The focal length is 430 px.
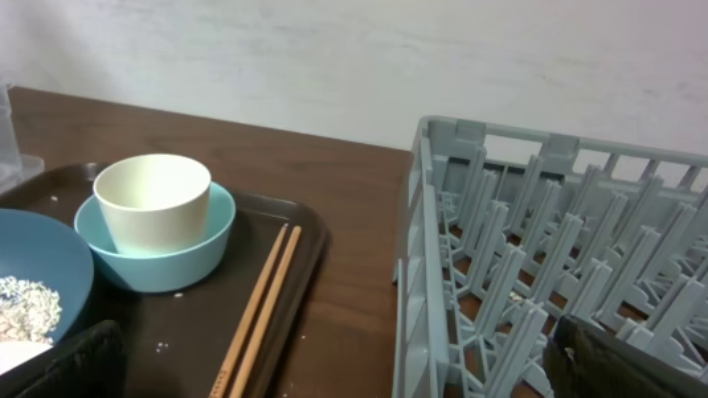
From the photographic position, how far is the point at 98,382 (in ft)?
0.27

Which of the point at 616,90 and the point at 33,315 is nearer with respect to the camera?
the point at 33,315

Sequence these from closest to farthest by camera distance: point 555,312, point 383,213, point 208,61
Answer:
point 555,312
point 383,213
point 208,61

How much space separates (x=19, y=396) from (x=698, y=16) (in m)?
0.66

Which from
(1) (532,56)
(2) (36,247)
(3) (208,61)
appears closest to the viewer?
(2) (36,247)

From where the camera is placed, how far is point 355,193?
49.3 cm

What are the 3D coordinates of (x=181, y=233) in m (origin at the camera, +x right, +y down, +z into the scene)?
(-0.120, 0.024, 0.293)

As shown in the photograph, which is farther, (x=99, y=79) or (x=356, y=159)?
(x=99, y=79)

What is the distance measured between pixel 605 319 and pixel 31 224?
1.464ft

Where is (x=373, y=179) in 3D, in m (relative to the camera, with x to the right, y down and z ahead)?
(0.023, -0.024, 0.528)

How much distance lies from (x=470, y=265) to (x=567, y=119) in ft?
0.95

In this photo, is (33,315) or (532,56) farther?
(532,56)

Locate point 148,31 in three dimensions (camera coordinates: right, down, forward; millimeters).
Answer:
(-290, -238, 587)

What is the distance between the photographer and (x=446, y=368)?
17.0 cm

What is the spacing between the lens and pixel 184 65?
1.981 feet

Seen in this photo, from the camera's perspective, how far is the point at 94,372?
8.0 centimetres

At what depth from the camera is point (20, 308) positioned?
27.6 cm

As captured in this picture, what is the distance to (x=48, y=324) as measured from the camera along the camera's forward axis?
270 mm

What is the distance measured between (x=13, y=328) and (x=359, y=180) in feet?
1.18

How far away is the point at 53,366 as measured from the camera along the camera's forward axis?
0.227ft

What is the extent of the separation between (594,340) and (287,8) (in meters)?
0.56

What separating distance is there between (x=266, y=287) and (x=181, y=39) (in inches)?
16.80

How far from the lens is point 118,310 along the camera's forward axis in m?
0.30
